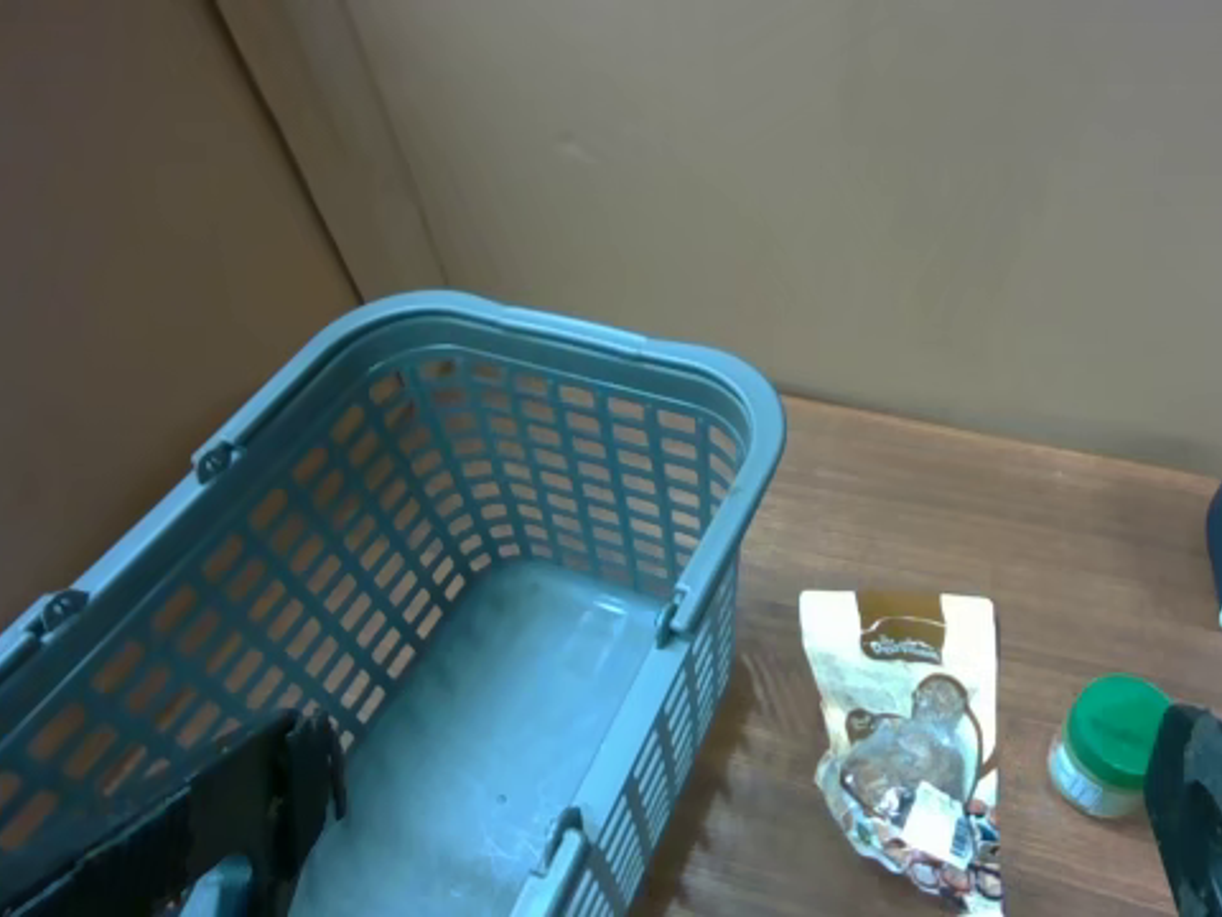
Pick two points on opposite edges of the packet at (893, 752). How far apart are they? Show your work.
True span ≈ 12.2 cm
Endpoints: (824, 755), (992, 750)
Span in the image = sqrt((992 - 824)^2 + (755 - 750)^2) = 168 px
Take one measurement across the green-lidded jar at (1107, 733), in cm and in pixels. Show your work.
True span ≈ 9.5 cm
Endpoints: (1085, 810), (1124, 676)
Span in the image = sqrt((1124 - 1085)^2 + (810 - 676)^2) = 140 px
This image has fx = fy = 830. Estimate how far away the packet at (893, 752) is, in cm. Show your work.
Distance = focal length * true span / span in the image = 830 * 12.2 / 168 = 60.3 cm
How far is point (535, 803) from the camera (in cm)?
56.3
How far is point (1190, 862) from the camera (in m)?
0.086
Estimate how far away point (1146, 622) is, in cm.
65.1
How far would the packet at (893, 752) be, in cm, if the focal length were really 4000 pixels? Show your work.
Distance = focal length * true span / span in the image = 4000 * 12.2 / 168 = 290.5 cm
